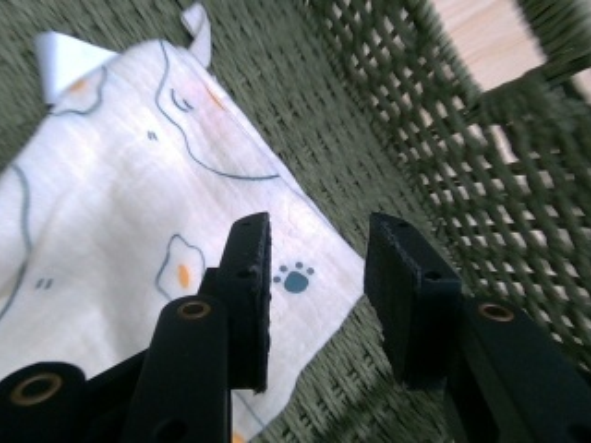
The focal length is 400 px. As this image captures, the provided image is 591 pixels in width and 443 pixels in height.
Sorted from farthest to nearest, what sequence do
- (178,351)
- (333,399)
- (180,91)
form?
(333,399) > (180,91) > (178,351)

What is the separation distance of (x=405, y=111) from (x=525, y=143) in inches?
2.38

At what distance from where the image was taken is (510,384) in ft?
0.178

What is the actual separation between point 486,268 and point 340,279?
0.083m

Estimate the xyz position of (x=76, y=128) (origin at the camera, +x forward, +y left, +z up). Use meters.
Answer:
(0.164, 0.091, 0.039)

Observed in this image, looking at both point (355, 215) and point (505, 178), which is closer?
point (505, 178)

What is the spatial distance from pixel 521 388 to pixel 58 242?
0.530 ft

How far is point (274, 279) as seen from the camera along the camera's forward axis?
0.190 meters

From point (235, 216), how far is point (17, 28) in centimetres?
12.2

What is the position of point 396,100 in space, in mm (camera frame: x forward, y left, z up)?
(199, -50, 60)

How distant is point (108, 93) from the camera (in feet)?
0.559

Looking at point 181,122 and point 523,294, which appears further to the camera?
point 523,294

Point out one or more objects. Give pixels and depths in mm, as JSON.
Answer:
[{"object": "cloth", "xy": [106, 240], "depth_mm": 162}]

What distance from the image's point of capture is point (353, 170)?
0.708 ft

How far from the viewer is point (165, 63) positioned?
7.09 inches

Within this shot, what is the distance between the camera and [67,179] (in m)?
0.160

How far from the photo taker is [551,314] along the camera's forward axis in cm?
19.5

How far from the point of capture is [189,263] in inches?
6.65
